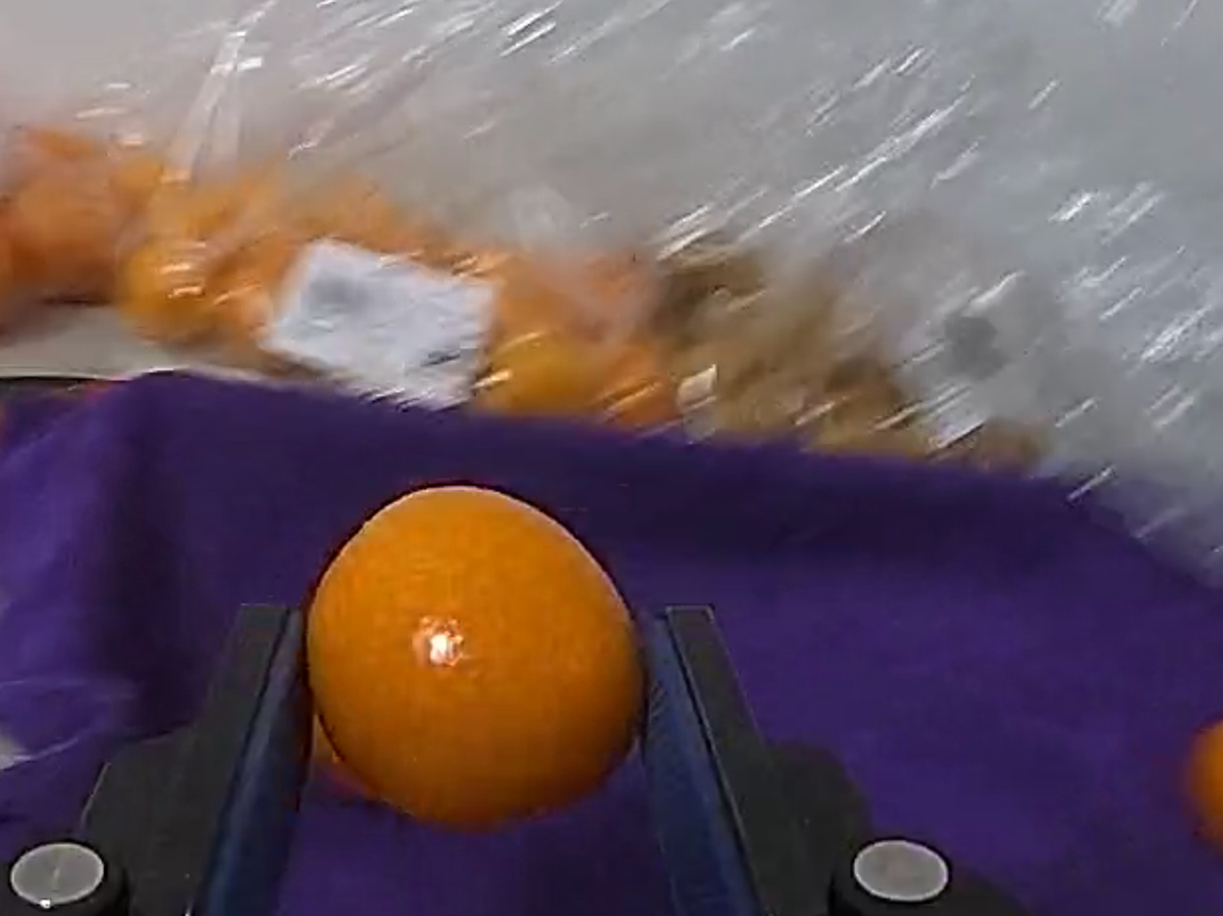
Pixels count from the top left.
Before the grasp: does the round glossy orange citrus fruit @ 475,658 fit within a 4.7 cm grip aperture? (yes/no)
Yes.
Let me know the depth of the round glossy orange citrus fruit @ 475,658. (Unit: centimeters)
10.9 cm.
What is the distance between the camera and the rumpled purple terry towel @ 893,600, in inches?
11.9 in.
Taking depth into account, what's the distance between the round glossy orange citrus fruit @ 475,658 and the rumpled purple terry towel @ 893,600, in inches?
8.9 in.
